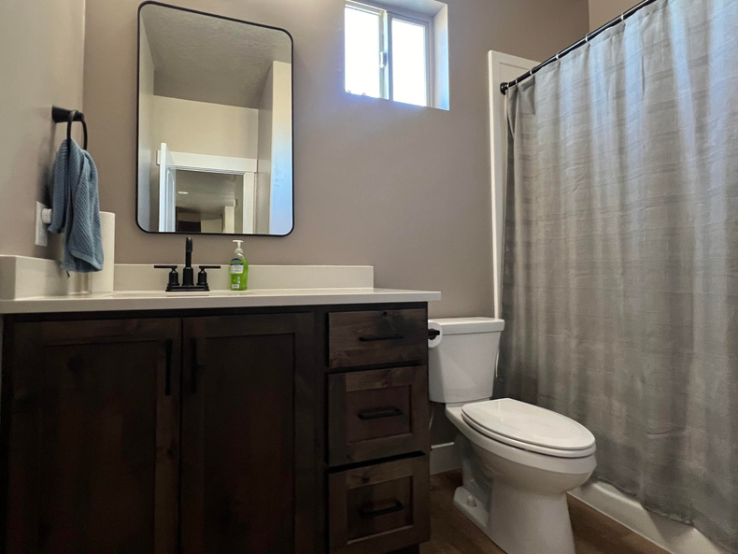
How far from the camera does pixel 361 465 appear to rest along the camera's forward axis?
1.20 m

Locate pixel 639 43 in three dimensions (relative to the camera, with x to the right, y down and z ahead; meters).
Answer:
(0.99, -0.87, 1.48)

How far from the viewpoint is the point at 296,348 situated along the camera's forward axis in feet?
3.66

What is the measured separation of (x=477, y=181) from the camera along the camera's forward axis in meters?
2.06

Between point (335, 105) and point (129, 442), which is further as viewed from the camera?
point (335, 105)

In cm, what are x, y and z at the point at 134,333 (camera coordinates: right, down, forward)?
(-57, 14, 94)

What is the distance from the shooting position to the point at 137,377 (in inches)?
37.2

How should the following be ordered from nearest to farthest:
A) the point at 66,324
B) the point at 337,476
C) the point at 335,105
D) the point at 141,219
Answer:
the point at 66,324, the point at 337,476, the point at 141,219, the point at 335,105

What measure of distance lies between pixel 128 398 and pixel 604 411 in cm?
165

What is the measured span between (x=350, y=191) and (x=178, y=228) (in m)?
0.74

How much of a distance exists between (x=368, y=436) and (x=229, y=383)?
45 centimetres

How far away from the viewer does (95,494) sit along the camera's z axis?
3.00 feet

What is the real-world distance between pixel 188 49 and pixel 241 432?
1452mm

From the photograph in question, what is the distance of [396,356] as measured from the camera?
1.26m

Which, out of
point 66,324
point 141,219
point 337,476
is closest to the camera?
point 66,324

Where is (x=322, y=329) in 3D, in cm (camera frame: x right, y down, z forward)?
(-14, 15, 115)

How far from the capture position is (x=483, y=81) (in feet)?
6.78

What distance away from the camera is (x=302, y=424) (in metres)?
1.12

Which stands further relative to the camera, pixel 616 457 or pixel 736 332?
pixel 616 457

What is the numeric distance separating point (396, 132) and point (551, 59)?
78 cm

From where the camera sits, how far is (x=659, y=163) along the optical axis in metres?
1.42

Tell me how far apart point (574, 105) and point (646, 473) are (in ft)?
4.78

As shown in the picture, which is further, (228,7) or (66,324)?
(228,7)
